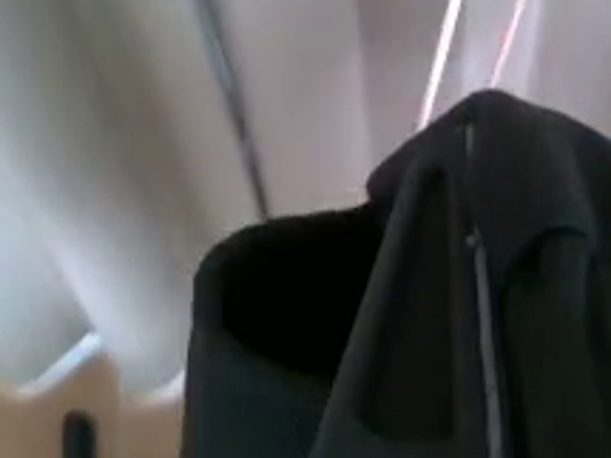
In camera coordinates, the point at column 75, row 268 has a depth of 99.6 cm.
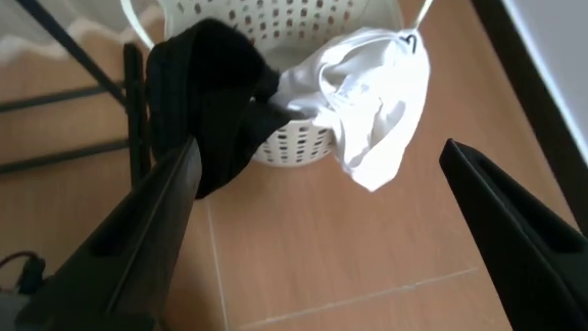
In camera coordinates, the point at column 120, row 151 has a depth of 80.3 cm.
